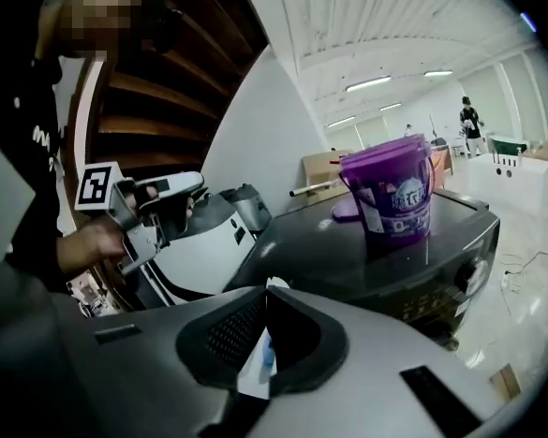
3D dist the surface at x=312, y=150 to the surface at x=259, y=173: 25 inches
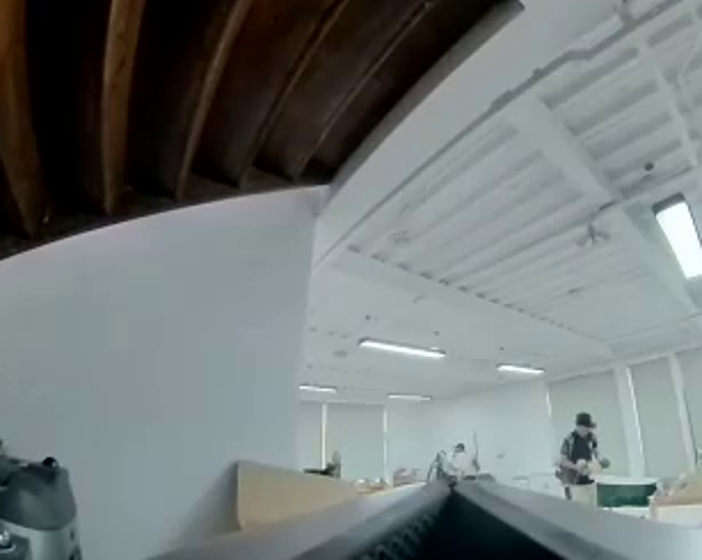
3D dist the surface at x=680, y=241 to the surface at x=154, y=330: 107 inches
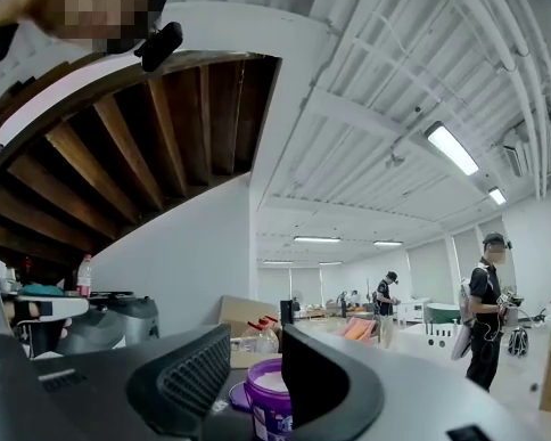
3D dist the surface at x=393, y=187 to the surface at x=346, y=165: 43 inches
